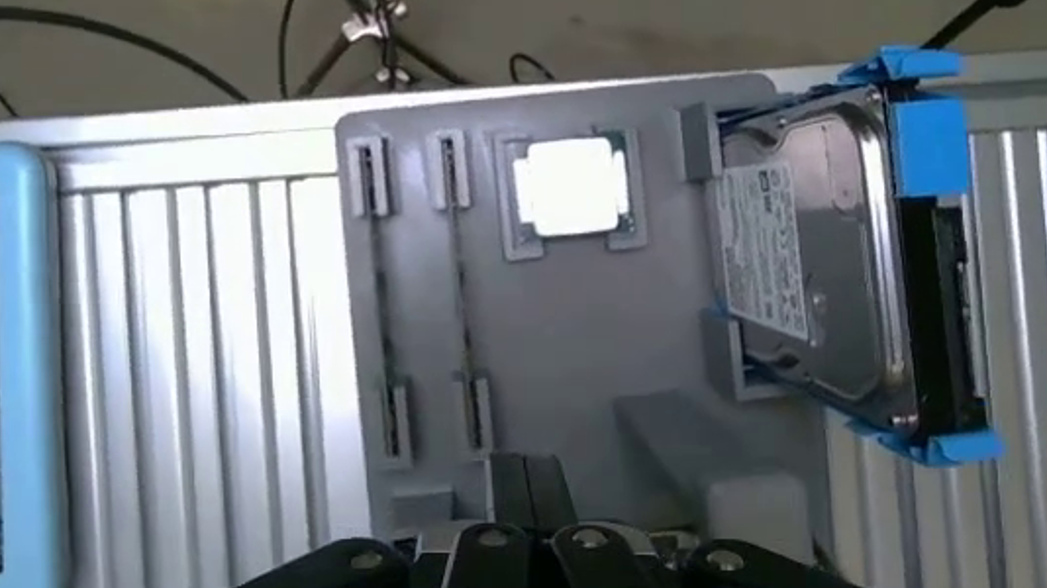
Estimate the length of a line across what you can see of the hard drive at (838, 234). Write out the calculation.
True span ≈ 10.2 cm
Edges: (821, 95), (861, 420)
Apparent span = √((861 − 821)² + (420 − 95)²) = 327 px
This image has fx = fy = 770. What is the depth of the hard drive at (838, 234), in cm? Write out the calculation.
Depth = focal length × true span / apparent span = 770 × 10.2 / 327 = 24.0 cm
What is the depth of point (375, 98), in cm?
36.6
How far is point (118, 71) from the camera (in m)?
1.209
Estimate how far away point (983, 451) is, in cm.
19.8
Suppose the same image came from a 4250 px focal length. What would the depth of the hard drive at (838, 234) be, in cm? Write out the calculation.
Depth = focal length × true span / apparent span = 4250 × 10.2 / 327 = 132.6 cm
